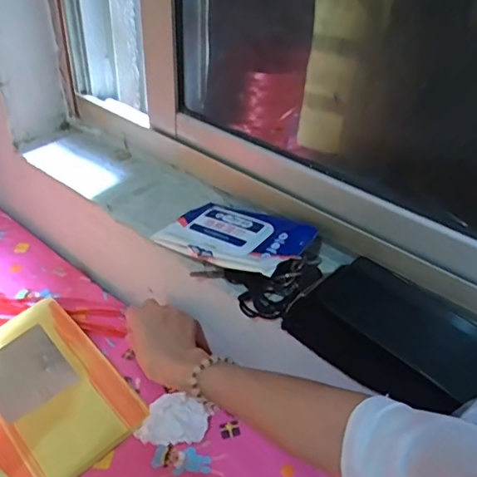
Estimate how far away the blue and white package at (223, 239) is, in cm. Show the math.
Opposite edges: (163, 228), (301, 255)
Real size ≈ 15.5 cm
Apparent size = √((301 − 163)² + (255 − 228)²) = 141 px
Focal length ≈ 510 px
Depth = focal length × real size ÷ apparent size = 510 × 15.5 ÷ 141 = 56.1 cm
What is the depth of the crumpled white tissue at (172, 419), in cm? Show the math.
Opposite edges: (135, 431), (206, 431)
Real size ≈ 7.8 cm
Apparent size = 206 − 135 = 71 px
Depth = focal length × real size ÷ apparent size = 510 × 7.8 ÷ 71 = 56.0 cm
